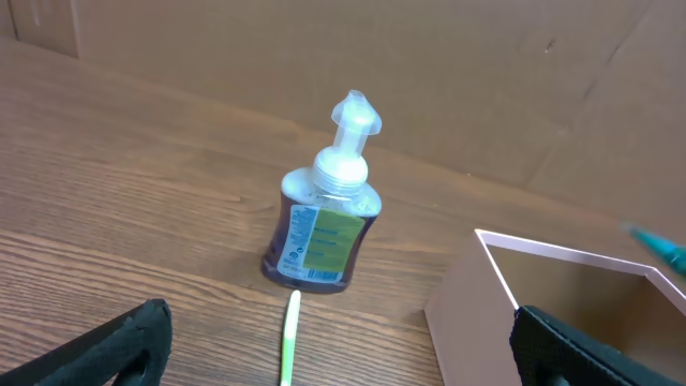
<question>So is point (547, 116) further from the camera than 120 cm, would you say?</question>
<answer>No.</answer>
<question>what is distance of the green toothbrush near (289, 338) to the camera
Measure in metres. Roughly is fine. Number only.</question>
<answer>0.26</answer>
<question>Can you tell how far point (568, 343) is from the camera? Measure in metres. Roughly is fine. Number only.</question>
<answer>0.07</answer>
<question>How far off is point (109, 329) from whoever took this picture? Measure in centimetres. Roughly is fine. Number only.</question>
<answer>7</answer>
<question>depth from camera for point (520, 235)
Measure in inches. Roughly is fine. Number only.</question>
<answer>20</answer>
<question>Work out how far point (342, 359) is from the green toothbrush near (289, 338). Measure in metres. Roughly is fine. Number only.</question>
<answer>0.04</answer>
